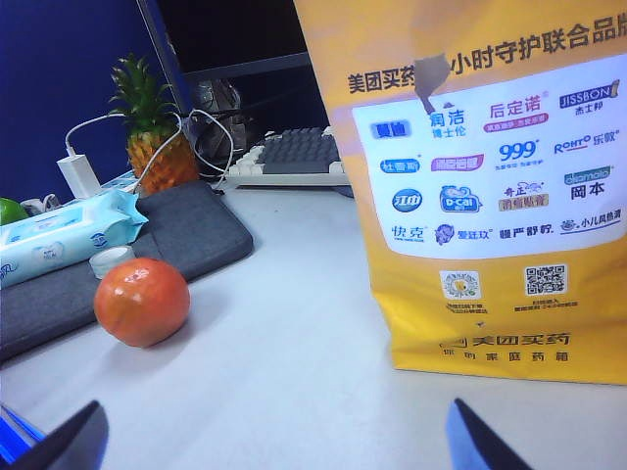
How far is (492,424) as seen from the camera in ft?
0.886

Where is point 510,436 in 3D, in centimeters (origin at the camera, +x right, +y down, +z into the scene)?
(11.2, 11.8, 26.1)

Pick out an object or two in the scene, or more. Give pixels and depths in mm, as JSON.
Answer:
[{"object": "orange", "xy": [142, 303], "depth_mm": 375}, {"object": "bag", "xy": [490, 196], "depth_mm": 211}]

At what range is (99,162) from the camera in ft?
2.690

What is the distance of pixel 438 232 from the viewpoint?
0.234 meters

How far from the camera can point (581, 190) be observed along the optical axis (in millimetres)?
202

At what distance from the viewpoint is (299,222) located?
575 mm

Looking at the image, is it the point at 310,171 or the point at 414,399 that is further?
the point at 310,171

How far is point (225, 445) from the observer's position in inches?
11.82

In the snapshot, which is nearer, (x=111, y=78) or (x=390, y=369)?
(x=390, y=369)

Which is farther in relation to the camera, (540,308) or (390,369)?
(390,369)

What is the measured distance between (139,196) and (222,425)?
532mm

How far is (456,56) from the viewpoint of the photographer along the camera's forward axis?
182 mm

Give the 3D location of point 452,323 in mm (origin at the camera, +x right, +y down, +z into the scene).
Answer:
(82, 55, 275)

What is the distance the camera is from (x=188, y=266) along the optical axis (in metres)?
0.493

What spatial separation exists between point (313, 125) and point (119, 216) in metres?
0.377

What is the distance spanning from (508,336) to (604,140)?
12.7cm

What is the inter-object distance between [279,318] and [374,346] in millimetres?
99
